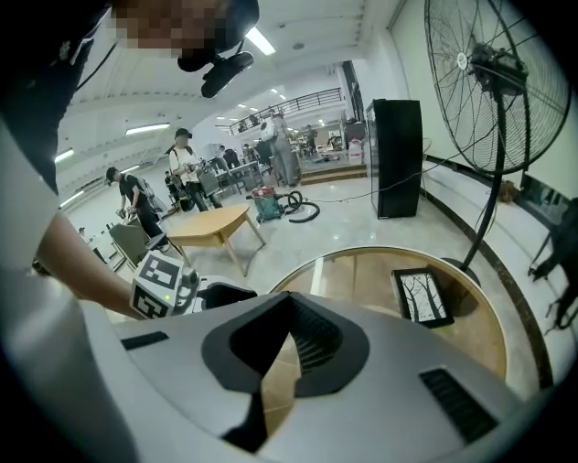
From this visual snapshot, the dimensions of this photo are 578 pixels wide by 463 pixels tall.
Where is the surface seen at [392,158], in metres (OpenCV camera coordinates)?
(0.870, -0.604, 0.913)

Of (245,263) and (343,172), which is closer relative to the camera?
(245,263)

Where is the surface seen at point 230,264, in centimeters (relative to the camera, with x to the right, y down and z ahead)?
(-58.2, 33.7, 132.1)

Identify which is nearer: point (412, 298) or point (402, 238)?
point (412, 298)

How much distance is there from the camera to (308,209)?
1889 millimetres

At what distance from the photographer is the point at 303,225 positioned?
5.179ft

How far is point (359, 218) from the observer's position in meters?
1.39

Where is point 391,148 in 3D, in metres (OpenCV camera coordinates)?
(0.844, -0.674, 0.871)

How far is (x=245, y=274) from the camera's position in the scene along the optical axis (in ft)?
3.74

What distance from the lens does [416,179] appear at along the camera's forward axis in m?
0.92

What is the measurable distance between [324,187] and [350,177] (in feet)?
2.16

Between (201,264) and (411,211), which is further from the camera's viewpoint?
(201,264)

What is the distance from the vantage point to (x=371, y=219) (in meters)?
1.31

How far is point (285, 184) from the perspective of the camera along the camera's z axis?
3.16 meters

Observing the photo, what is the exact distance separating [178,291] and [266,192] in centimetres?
167.8

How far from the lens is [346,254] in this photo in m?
0.43

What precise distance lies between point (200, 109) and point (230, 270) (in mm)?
4366

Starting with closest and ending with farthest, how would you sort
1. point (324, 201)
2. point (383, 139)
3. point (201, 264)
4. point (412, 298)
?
point (412, 298) → point (383, 139) → point (201, 264) → point (324, 201)

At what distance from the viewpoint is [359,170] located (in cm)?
261.5

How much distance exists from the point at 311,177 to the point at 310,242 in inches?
86.27

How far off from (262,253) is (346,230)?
0.84m

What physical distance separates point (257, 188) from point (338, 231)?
115.8 centimetres

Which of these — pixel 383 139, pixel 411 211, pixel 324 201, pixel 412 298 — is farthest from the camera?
pixel 324 201
